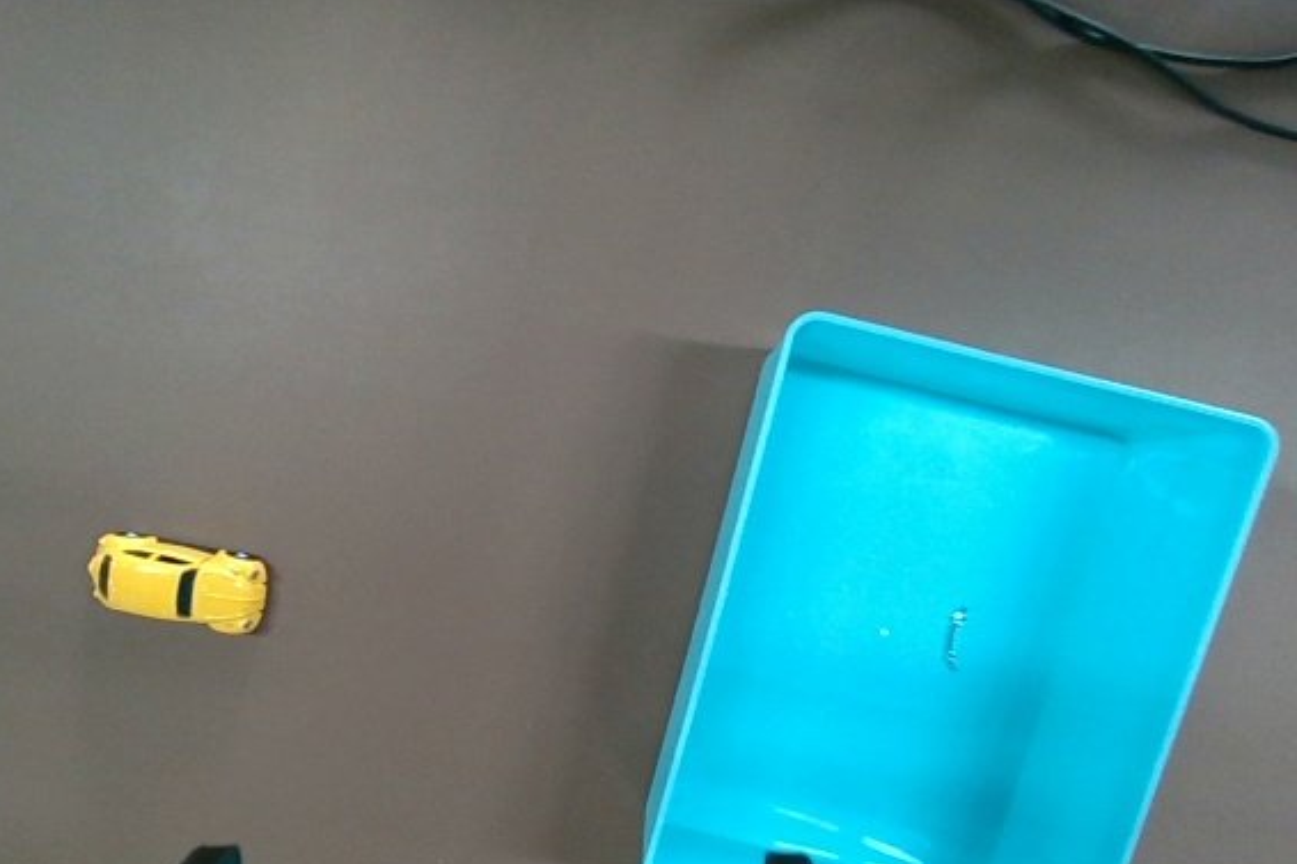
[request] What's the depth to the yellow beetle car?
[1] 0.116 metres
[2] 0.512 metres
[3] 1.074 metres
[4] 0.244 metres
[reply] 2
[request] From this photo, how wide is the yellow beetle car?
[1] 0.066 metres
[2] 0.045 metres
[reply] 2
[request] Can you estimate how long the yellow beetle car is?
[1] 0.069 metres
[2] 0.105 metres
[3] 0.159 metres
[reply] 2
